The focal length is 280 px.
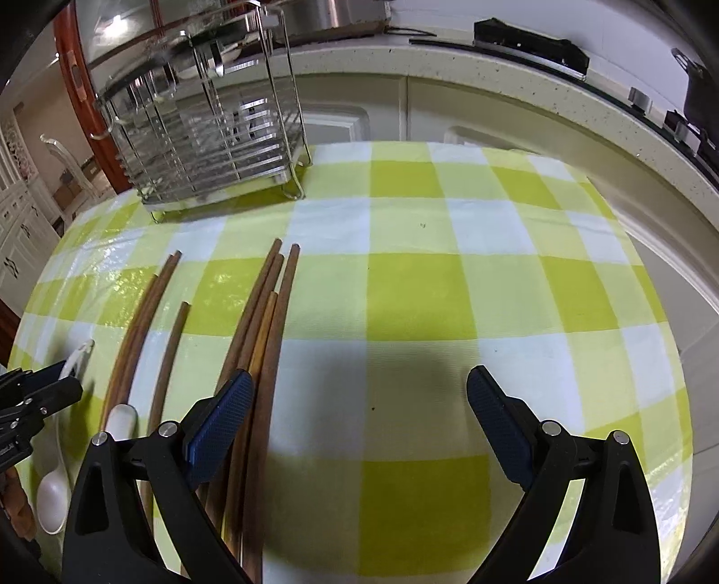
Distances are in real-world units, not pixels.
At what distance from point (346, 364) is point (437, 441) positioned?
0.183ft

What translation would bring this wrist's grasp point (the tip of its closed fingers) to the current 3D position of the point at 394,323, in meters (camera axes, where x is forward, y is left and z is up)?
(0.011, -0.016, 0.023)

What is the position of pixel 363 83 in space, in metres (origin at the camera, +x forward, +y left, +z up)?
(0.313, -0.003, 0.307)

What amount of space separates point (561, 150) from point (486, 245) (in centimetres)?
21.9

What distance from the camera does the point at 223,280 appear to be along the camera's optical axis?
0.164 meters

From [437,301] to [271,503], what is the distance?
131mm

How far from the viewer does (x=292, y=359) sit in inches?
5.21

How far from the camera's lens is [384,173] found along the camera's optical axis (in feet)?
0.711

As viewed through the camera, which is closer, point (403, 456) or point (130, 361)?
point (403, 456)

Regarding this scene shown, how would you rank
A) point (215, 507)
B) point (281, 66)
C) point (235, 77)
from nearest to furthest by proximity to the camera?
point (215, 507) → point (281, 66) → point (235, 77)

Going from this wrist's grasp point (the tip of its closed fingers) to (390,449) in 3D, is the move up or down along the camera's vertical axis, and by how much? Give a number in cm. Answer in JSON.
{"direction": "down", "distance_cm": 2.9}

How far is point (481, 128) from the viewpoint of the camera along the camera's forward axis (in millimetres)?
282

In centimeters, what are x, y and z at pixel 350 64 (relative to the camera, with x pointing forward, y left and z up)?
(27.3, 1.5, 31.0)

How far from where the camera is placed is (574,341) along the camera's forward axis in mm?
123

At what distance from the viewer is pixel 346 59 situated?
10.57 inches

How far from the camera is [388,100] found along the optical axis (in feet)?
1.054

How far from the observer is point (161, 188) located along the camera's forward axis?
173 millimetres

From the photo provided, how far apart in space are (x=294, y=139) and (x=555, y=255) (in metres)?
0.210

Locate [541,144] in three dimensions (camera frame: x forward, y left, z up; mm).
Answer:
(243, -217, 184)

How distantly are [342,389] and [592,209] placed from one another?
0.894 ft

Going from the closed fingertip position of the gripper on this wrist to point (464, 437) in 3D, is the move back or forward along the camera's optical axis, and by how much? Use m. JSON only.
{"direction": "back", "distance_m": 0.024}

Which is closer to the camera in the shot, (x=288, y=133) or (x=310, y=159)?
(x=288, y=133)

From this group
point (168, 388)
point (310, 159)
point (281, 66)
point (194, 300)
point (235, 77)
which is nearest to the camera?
point (168, 388)

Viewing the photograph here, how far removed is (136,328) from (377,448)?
0.174m

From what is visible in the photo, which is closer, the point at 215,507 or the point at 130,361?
the point at 215,507

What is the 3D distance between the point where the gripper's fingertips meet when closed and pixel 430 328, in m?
0.040

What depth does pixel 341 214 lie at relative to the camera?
0.190m
